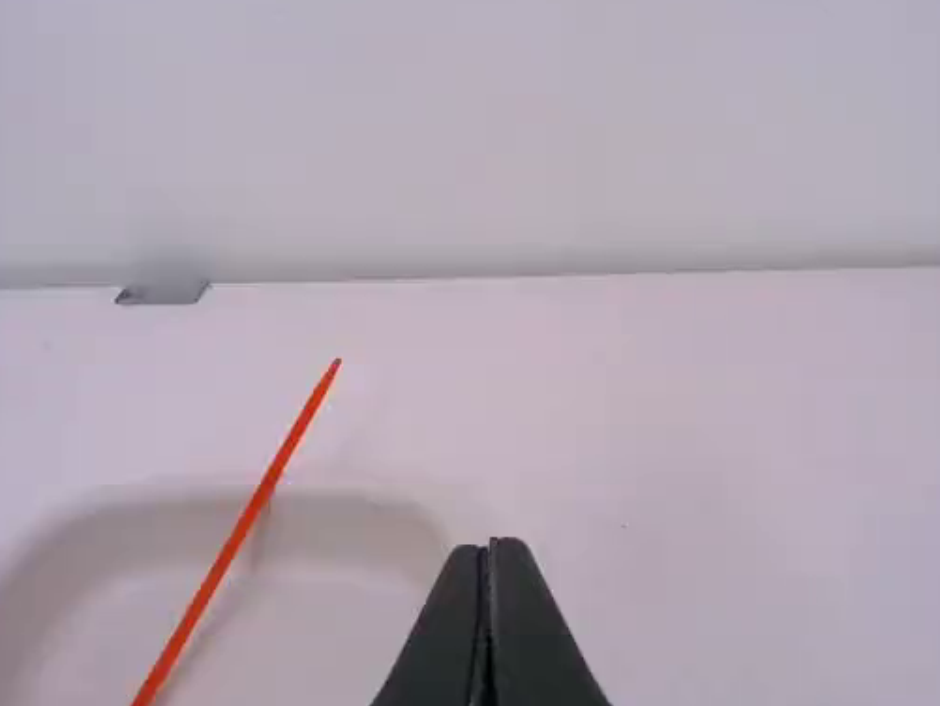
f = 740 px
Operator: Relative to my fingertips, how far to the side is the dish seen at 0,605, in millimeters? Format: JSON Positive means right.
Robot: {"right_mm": -191}
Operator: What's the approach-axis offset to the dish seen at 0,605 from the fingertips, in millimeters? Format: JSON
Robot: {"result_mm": 134}
